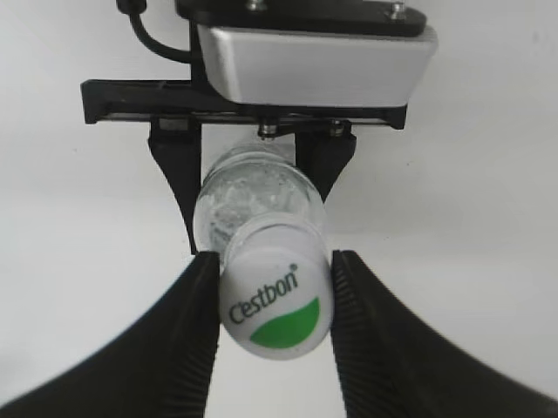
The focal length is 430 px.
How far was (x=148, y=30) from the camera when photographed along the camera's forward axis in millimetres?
274

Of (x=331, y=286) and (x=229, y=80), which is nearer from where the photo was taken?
(x=331, y=286)

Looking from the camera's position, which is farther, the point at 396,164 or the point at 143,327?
the point at 396,164

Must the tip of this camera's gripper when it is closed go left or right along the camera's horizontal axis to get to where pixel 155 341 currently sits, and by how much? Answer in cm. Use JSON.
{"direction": "left", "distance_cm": 2.1}

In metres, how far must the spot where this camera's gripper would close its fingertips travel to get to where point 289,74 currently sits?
0.06

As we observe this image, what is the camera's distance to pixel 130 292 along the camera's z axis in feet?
0.99

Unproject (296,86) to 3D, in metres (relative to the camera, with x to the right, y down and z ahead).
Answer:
(0.005, -0.034, 0.136)

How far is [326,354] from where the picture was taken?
1.043ft

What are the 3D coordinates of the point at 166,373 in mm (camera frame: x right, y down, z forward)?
(-18, 28, 68)

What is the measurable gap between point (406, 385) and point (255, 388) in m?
0.28

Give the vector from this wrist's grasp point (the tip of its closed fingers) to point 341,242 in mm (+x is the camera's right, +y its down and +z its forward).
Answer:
(44, 10, 185)

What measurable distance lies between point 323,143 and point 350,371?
13.6cm

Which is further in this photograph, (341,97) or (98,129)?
(98,129)

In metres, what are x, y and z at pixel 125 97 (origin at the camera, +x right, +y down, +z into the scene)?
(-0.073, -0.045, 0.203)

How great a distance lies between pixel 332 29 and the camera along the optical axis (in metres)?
0.13

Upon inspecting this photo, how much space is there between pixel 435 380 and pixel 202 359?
0.172 feet

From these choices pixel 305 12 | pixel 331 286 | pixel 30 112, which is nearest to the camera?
pixel 331 286

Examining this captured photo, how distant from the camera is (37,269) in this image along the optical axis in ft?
0.97

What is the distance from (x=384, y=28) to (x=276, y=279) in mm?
85

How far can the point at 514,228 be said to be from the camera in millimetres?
311

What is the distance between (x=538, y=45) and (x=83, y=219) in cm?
32.9

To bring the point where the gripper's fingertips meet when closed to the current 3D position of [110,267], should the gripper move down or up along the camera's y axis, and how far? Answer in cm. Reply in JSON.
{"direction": "down", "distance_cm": 2.7}

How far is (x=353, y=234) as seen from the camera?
1.002 ft

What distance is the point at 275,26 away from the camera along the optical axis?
0.422 feet

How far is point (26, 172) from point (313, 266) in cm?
25.2

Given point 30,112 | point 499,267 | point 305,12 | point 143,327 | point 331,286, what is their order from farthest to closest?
point 499,267 → point 30,112 → point 305,12 → point 331,286 → point 143,327

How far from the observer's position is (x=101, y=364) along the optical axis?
69mm
